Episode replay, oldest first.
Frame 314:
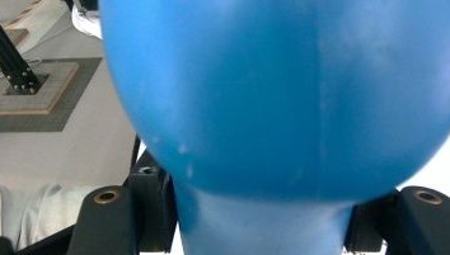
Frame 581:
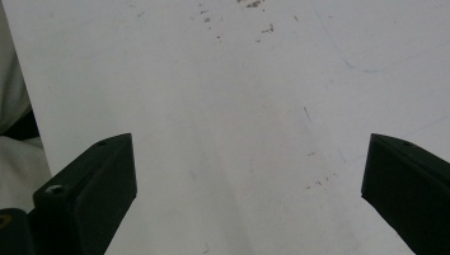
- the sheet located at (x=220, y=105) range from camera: 26.0 centimeters
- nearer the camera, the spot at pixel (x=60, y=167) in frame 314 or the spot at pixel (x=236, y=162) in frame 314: the spot at pixel (x=236, y=162) in frame 314
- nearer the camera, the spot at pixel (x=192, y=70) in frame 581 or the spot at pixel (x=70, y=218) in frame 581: the spot at pixel (x=70, y=218) in frame 581
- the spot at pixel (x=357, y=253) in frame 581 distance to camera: 23.6 centimeters
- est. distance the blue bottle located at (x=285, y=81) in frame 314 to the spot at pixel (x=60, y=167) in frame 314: 128.1 centimeters
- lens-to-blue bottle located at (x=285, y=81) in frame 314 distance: 4.3 centimeters
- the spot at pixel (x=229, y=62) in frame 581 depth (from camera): 27.2 centimeters
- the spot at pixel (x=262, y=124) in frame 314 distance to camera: 4.5 centimeters
